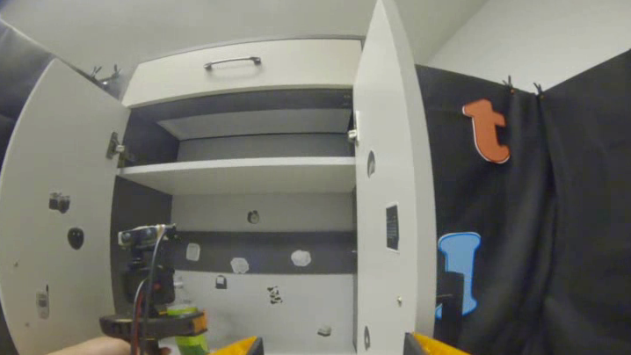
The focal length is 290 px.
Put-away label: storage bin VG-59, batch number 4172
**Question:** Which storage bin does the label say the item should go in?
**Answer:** The item should go in storage bin VG-59.

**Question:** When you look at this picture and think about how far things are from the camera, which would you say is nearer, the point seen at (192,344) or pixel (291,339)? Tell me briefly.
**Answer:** The nearer one is the point seen at (192,344).

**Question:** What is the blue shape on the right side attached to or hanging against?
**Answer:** A black curtain

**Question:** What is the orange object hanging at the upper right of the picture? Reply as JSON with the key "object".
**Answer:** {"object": "letter t"}

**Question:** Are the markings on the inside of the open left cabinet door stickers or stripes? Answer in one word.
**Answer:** Stickers

